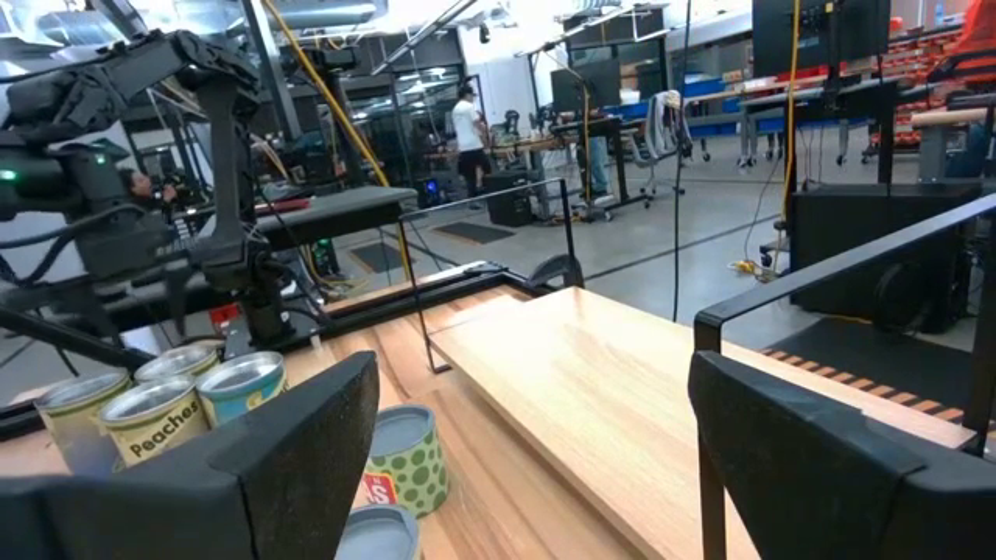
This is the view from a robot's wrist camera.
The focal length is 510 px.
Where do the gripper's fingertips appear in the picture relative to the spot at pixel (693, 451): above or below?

The gripper's fingertips appear above the spot at pixel (693, 451) in the picture.

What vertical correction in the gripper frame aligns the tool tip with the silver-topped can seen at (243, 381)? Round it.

In gripper coordinates, the vertical correction needed to align with the silver-topped can seen at (243, 381) is 16 cm down.

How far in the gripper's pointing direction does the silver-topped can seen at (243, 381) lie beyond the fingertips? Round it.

For the fingertips to be even with the silver-topped can seen at (243, 381), the arm must advance 25 cm.

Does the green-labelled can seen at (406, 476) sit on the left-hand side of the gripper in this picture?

Yes.

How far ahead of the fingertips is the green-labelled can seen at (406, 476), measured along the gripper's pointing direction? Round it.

Looking down the gripper's axis, the fingertips are behind the green-labelled can seen at (406, 476) by 18 cm.

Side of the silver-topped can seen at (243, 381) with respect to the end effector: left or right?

To grasp the silver-topped can seen at (243, 381), the jaws have to slide left.

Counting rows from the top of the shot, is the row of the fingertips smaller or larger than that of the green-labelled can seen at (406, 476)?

The row number is smaller for the fingertips.

